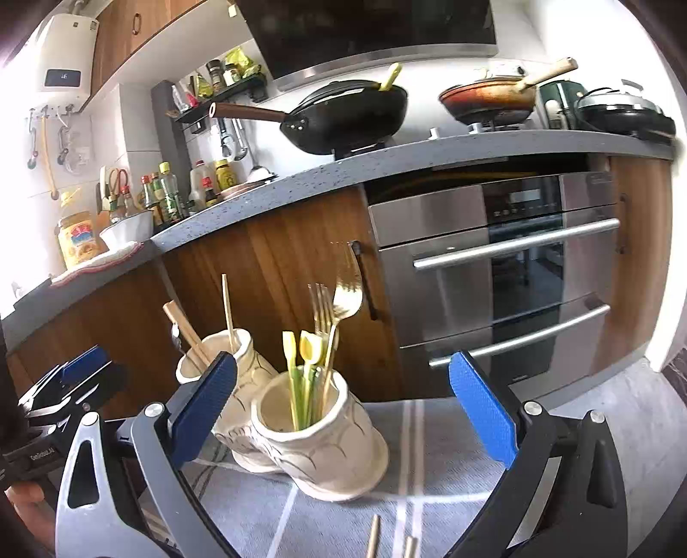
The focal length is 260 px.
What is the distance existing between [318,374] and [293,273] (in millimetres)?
298

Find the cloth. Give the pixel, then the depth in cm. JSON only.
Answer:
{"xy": [429, 463], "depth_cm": 20.4}

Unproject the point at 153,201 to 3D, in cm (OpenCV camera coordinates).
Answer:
(-62.8, -26.9, 69.9)

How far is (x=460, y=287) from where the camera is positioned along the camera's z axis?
458 millimetres

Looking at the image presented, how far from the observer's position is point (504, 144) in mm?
326

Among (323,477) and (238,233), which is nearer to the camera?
(323,477)

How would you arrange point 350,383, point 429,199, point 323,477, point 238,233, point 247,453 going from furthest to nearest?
point 350,383
point 238,233
point 429,199
point 247,453
point 323,477

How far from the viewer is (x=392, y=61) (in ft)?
2.365

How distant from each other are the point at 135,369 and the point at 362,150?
0.727 m

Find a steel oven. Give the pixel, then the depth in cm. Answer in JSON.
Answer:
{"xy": [494, 275], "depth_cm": 44.1}

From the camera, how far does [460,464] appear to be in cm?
18.9

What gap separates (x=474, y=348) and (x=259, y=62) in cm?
117.6

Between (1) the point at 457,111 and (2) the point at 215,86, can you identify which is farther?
(2) the point at 215,86

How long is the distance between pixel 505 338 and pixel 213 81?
1.256 metres

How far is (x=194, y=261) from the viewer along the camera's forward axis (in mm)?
501

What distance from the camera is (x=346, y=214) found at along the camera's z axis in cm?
43.4

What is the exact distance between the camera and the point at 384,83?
457mm

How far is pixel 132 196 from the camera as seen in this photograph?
2.283ft

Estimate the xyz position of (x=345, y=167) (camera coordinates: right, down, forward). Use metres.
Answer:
(0.008, -0.174, 0.377)
